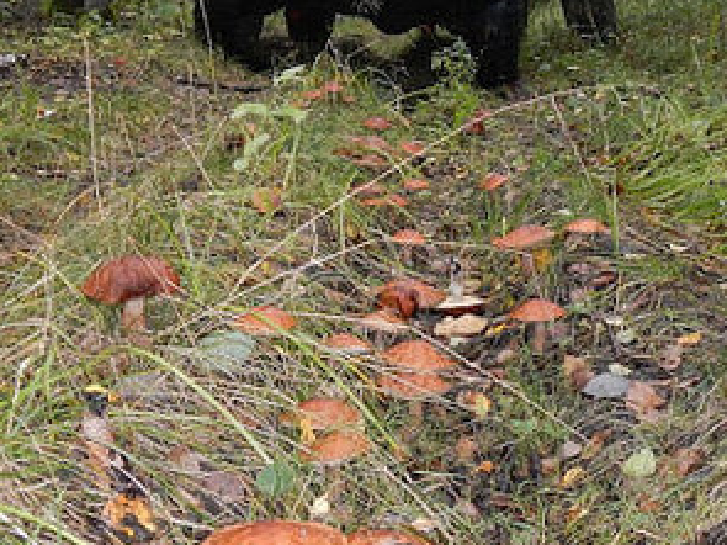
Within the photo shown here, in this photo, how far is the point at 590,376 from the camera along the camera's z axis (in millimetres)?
2838

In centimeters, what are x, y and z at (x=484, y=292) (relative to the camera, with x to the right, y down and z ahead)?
(45, 7, 355)

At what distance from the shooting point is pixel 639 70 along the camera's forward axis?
662cm

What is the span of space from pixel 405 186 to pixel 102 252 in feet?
5.35

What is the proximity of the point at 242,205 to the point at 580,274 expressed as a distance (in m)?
1.29

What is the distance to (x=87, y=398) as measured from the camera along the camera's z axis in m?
2.37

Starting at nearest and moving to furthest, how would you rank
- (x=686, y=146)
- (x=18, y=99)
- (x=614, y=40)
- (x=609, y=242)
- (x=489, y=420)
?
(x=489, y=420) < (x=609, y=242) < (x=686, y=146) < (x=18, y=99) < (x=614, y=40)

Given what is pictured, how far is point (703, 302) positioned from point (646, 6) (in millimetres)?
7846

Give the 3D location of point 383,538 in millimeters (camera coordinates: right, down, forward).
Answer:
(41, 558, 2008)

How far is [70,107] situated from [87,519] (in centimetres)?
384

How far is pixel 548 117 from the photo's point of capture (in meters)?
5.18

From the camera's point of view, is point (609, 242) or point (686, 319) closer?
point (686, 319)

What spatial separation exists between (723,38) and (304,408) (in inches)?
220

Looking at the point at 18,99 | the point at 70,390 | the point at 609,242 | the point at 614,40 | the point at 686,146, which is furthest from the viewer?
the point at 614,40

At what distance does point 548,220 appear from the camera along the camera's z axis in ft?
12.3

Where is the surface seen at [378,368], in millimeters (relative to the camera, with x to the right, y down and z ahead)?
(42, 274, 2721)

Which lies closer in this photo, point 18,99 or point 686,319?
point 686,319

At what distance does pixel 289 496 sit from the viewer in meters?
2.28

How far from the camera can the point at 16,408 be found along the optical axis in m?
2.18

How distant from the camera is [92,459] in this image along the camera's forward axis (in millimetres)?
2157

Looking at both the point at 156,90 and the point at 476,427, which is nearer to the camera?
the point at 476,427

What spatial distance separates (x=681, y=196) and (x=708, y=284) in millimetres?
931

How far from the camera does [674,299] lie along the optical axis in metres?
3.12
